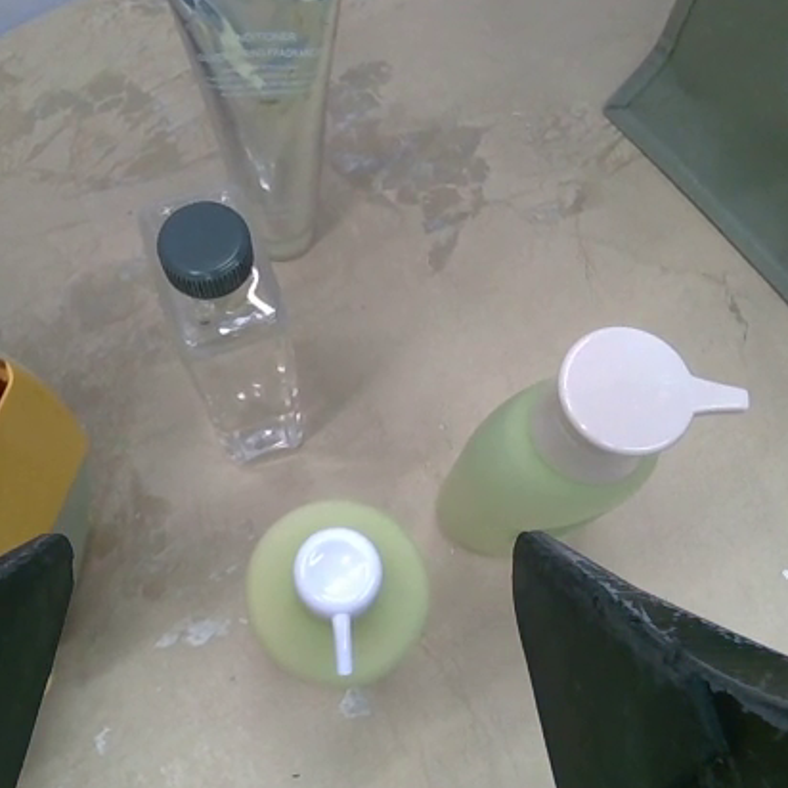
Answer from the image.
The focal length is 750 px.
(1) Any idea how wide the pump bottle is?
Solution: Approximately 72 mm.
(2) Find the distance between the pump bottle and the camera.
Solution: Approximately 249 mm.
